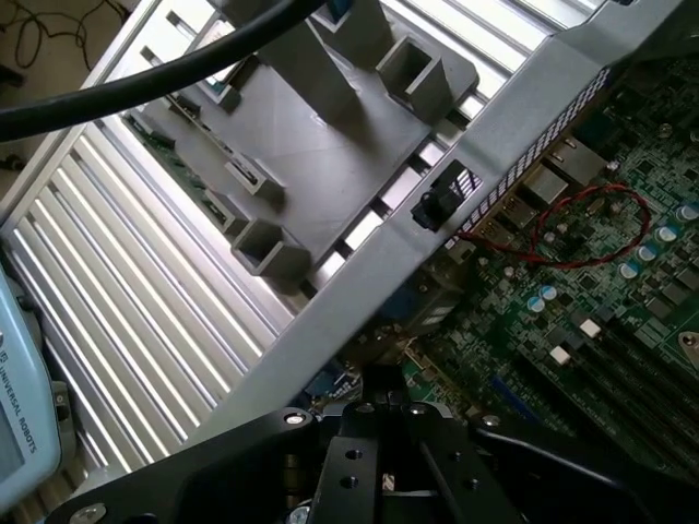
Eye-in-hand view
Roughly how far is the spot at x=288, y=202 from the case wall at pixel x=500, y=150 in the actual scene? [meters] 0.223
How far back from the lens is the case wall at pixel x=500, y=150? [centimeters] 11.3
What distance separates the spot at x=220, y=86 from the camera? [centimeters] 33.5
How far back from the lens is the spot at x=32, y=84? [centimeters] 153.3
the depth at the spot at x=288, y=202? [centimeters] 31.9
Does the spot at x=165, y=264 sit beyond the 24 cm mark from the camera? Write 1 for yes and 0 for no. 1
